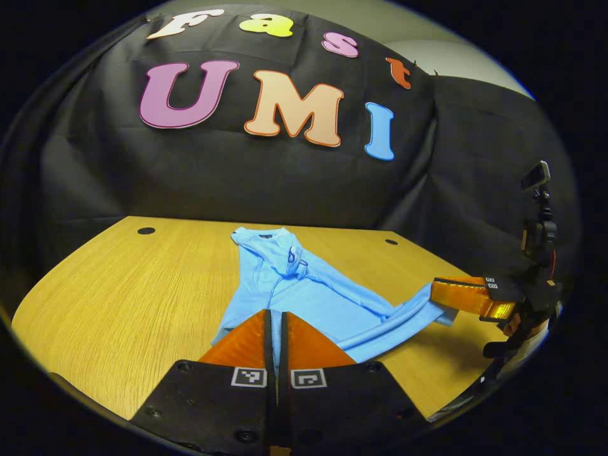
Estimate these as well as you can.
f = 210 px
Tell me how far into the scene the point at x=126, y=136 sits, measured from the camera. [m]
0.390

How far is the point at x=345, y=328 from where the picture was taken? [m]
0.256

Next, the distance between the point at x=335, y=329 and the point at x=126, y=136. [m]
0.797

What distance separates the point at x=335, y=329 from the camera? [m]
0.252

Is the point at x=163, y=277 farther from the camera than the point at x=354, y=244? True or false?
false

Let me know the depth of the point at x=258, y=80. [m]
0.496

